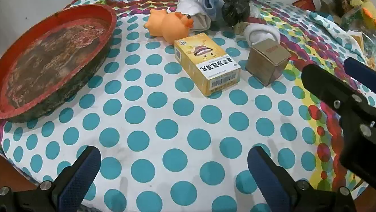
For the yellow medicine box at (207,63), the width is 57 mm.
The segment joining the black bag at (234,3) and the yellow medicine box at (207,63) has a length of 133 mm.
